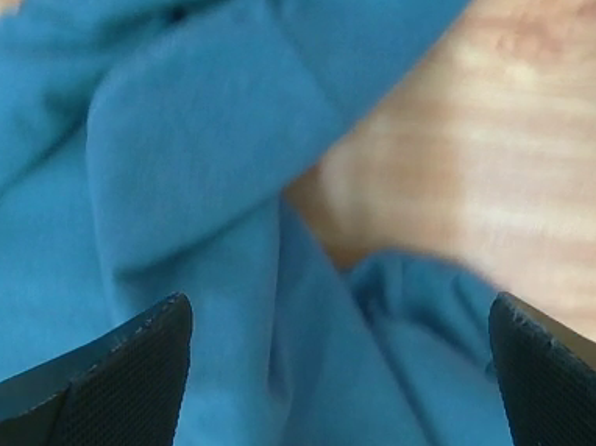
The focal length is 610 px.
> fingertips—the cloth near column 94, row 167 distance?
Approximately 9.7 centimeters
